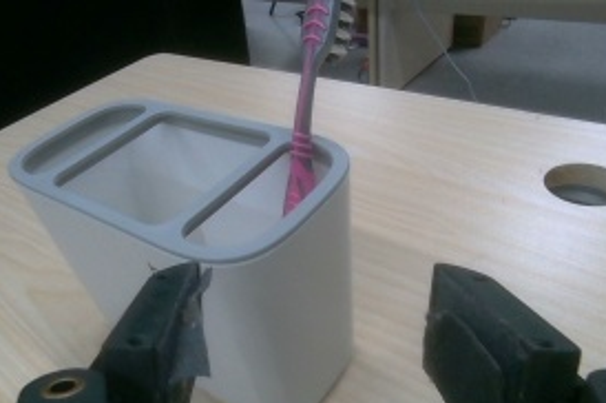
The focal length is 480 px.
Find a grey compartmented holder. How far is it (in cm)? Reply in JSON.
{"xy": [246, 255], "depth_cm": 14.4}
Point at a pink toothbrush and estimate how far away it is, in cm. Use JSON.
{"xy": [306, 122], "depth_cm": 18.2}
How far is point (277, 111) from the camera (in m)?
0.463
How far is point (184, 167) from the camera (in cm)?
24.6
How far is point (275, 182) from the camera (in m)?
0.197
